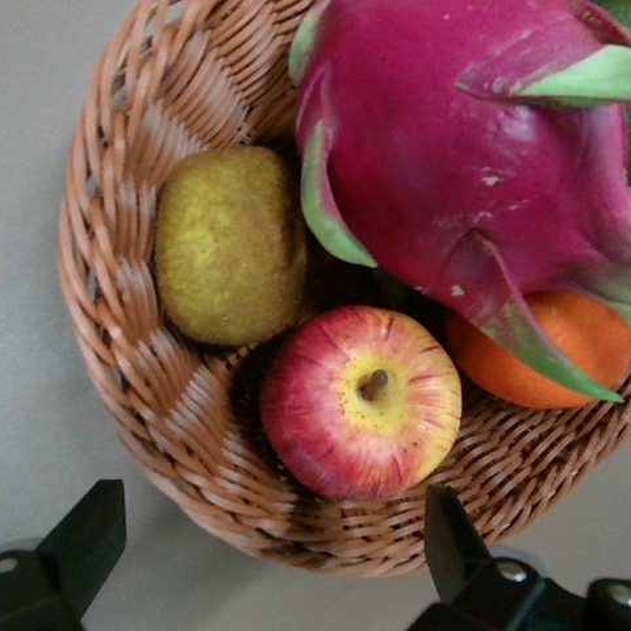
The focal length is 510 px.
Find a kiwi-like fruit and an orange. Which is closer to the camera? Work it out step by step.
Kiwi-like fruit: at (230, 245), depth ≈ 15.7 cm
Orange: at (586, 339), depth ≈ 18.9 cm
Comparison: 15.7 < 18.9
Closer: kiwi-like fruit
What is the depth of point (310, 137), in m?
0.157
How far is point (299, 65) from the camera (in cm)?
17.9
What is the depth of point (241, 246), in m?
0.158
